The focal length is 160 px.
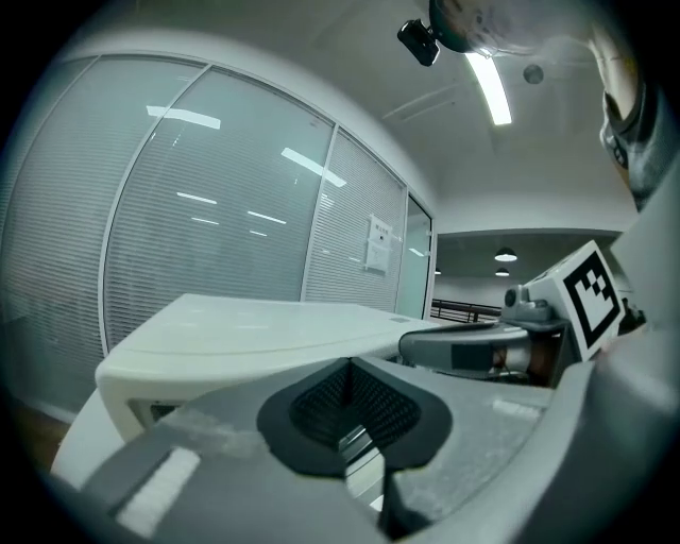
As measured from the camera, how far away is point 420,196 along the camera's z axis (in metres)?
1.86

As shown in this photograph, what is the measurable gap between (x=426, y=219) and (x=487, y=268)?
7.752 ft

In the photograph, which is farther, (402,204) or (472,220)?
(472,220)

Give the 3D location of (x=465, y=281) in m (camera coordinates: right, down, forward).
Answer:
(2.961, 0.141, 3.335)

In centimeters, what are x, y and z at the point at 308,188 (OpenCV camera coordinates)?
(-22.0, -54.6, 92.2)

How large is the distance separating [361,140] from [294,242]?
1114 mm

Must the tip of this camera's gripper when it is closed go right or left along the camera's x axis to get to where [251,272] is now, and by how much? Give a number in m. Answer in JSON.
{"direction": "left", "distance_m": 0.480}

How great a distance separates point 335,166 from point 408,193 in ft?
3.42

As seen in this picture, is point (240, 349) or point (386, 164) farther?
point (386, 164)

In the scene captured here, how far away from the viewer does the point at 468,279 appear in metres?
3.30

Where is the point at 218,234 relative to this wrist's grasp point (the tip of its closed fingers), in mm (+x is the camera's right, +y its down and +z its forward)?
(-606, -249, 528)

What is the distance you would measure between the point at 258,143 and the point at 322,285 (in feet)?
3.11

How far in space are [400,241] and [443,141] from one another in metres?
1.94

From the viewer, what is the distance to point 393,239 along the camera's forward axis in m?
1.51

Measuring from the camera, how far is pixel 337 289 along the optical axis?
3.626 feet

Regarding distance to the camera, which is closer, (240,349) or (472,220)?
(240,349)

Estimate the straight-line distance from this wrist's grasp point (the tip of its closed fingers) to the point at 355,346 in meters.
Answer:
0.03

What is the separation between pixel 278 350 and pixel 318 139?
4.324 feet

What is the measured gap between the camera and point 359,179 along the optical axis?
3.914 feet

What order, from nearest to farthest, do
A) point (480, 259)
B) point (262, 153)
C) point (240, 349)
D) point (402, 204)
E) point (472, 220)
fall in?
point (240, 349), point (262, 153), point (402, 204), point (472, 220), point (480, 259)

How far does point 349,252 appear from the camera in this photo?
115.6cm

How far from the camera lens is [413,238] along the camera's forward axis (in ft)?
5.98

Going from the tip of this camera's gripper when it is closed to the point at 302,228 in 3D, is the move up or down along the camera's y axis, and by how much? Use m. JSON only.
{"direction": "up", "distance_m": 0.330}

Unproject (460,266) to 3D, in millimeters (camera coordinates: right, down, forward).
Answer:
(2837, -220, 3386)

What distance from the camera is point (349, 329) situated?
18.0 cm

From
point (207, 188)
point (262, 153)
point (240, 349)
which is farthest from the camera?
point (262, 153)

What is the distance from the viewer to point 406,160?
1.66m
